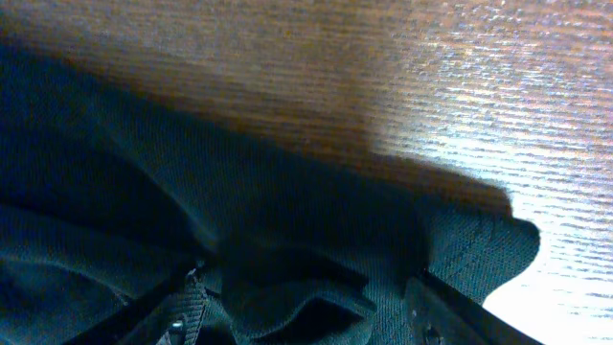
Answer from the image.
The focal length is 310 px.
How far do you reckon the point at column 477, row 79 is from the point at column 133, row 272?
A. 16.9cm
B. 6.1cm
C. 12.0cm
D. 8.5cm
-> C
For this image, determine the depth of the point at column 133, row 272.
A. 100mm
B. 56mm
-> A
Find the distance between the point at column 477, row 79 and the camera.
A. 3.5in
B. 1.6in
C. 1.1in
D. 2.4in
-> A
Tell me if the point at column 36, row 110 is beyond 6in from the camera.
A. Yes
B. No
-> B
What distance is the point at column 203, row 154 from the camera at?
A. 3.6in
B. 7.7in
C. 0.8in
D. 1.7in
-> A
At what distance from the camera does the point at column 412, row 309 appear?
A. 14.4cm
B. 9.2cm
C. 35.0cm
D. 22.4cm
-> B
